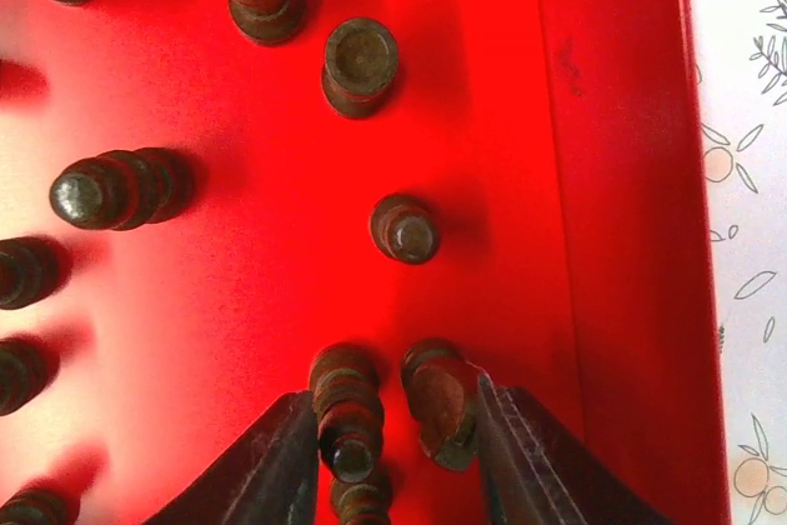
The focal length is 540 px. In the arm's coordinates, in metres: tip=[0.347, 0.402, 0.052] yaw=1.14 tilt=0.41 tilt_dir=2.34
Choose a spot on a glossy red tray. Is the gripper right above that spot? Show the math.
Glossy red tray: pixel (615, 175)
Going straight down, the gripper lands at: (386, 358)
Error right in the image ≈ 0.041 m
Error up in the image ≈ 0.043 m
Image right, in the arm's axes = (cos(yaw), sin(yaw)) = (cos(1.14), sin(1.14)) = (0.418, 0.909)
Image up, in the arm's axes = (-sin(yaw), cos(yaw)) = (-0.909, 0.418)
Move = error right × image right + error up × image up = 0.041 × (0.418, 0.909) + 0.043 × (-0.909, 0.418) = (-0.022, 0.055) m
Target = tip + move = (0.347, 0.402) + (-0.022, 0.055) = (0.325, 0.457) m
Distance to move = √((-0.022)² + 0.055²) = 0.059 m
Lined up (within 0.02 m)? 0.059 ≥ 0.02, so no
